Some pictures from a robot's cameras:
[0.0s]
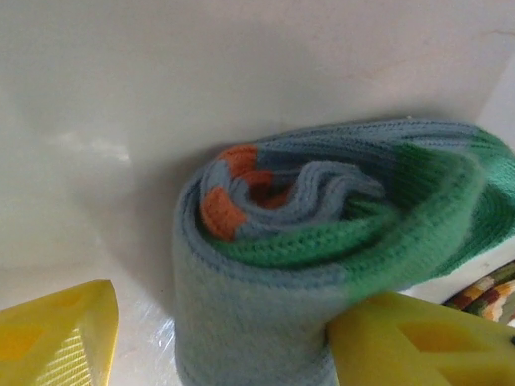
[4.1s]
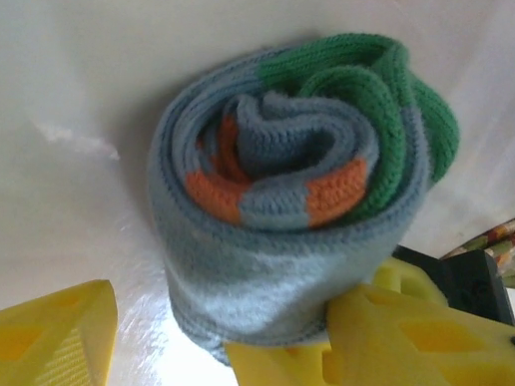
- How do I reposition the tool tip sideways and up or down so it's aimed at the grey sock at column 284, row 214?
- 10 mm right, 34 mm up
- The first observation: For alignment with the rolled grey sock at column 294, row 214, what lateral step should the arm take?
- 15 mm right
